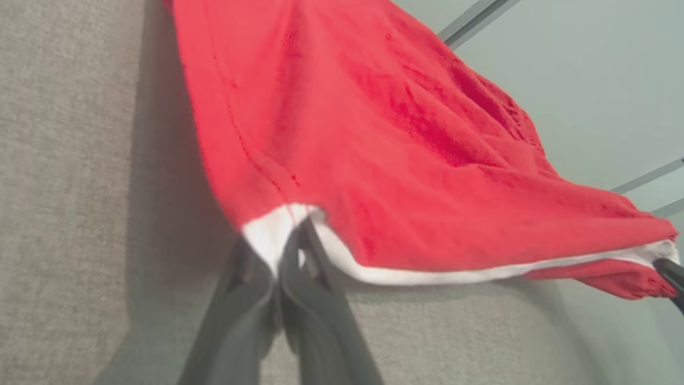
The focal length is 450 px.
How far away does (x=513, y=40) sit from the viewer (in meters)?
0.837

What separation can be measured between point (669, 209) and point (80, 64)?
1.618 metres

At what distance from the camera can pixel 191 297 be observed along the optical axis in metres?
0.122

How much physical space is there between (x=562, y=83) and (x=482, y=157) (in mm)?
836

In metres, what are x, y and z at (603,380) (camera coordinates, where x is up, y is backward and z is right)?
(-0.117, -0.309, 0.162)

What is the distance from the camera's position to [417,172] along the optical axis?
20.9cm

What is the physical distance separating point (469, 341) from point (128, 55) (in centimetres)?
18.5

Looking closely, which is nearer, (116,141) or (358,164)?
(116,141)

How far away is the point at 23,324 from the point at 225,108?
0.240 ft

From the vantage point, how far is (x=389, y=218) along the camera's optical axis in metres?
0.170

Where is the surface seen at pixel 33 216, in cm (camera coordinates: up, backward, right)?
(-0.6, -9.9, -7.3)

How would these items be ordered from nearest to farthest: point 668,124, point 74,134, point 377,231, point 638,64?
point 74,134, point 377,231, point 638,64, point 668,124

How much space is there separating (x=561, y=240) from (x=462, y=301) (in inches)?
2.14

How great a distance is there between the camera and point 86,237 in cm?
10.6

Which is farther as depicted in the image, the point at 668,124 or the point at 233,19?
the point at 668,124

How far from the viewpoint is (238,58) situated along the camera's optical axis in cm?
15.7

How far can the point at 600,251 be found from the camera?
0.789 feet

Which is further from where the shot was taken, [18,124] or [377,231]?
[377,231]

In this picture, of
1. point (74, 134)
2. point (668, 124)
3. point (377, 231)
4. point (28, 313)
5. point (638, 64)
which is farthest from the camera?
point (668, 124)

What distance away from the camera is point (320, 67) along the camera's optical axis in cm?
17.5

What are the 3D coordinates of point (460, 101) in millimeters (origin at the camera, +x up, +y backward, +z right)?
(55, -282, 71)

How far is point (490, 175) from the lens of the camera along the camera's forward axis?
23.8cm

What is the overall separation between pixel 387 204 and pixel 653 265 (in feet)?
0.577
